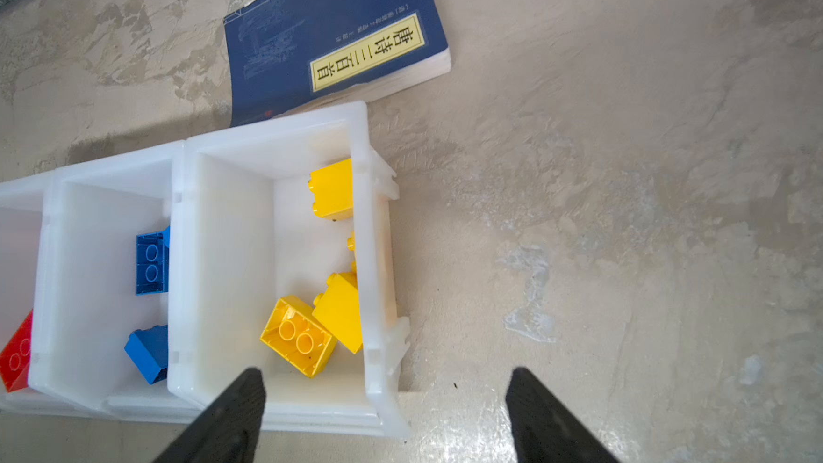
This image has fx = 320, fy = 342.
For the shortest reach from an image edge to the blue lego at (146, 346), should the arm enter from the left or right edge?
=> Left
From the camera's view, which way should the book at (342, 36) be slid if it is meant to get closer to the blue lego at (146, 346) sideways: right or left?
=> Left
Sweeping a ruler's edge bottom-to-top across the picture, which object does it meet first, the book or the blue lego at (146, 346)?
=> The blue lego
